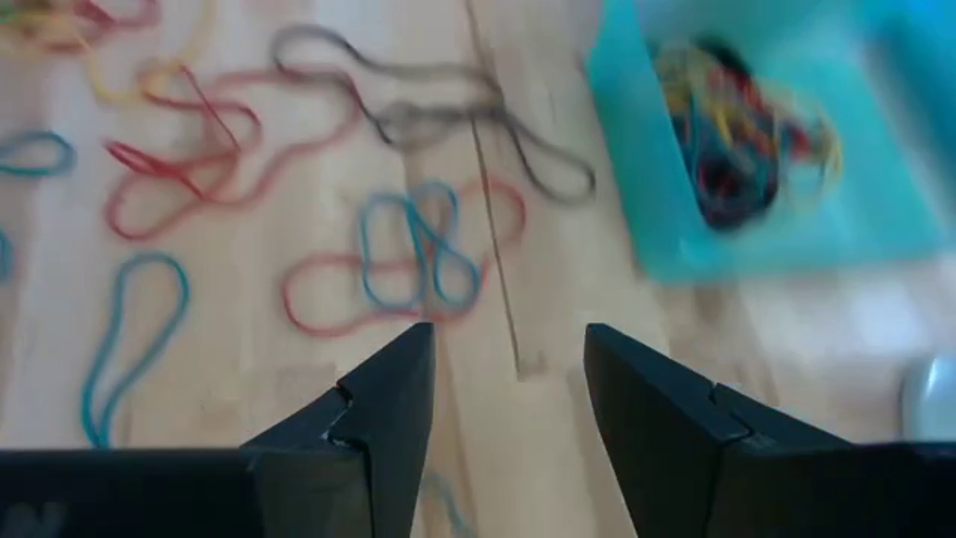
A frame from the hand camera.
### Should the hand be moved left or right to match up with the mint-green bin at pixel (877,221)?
I'm going with right.

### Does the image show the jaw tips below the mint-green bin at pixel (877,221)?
Yes.

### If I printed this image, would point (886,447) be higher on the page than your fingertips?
No.

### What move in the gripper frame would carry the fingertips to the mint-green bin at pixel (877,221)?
Go 26.3 cm to the right, 3.1 cm down and 22.2 cm forward.

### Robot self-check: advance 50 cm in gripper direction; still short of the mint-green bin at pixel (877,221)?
no

